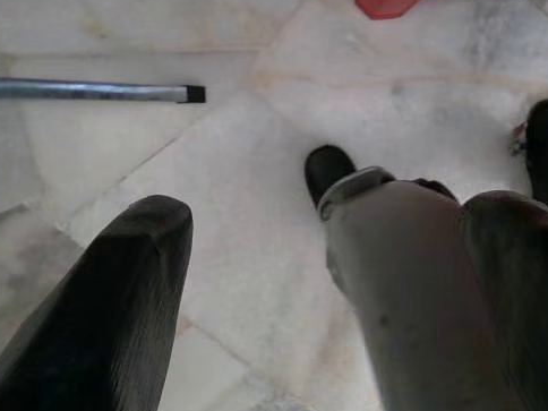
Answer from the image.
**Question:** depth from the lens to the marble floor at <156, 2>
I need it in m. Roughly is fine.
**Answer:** 0.58 m

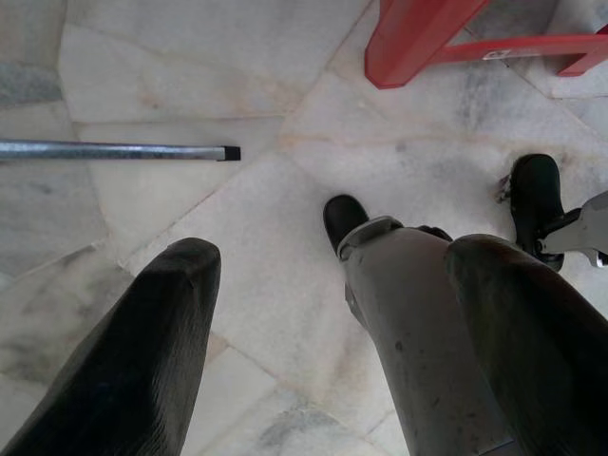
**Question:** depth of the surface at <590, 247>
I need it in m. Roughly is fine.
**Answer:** 0.51 m

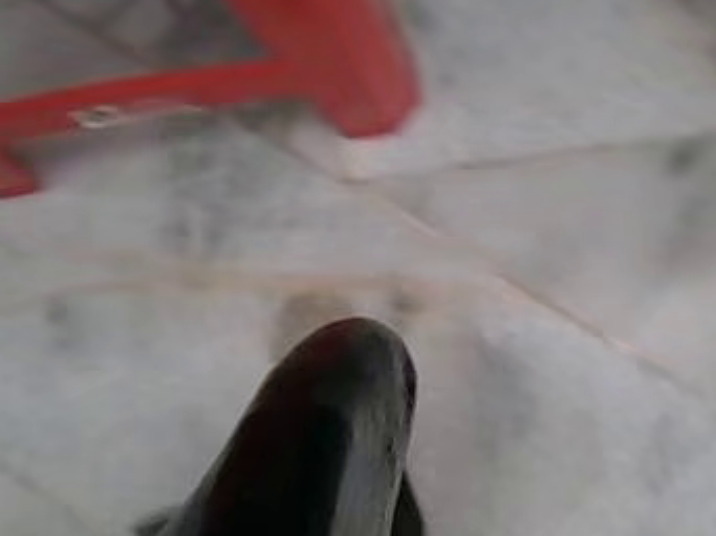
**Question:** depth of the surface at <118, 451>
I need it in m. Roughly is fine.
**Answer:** 0.64 m

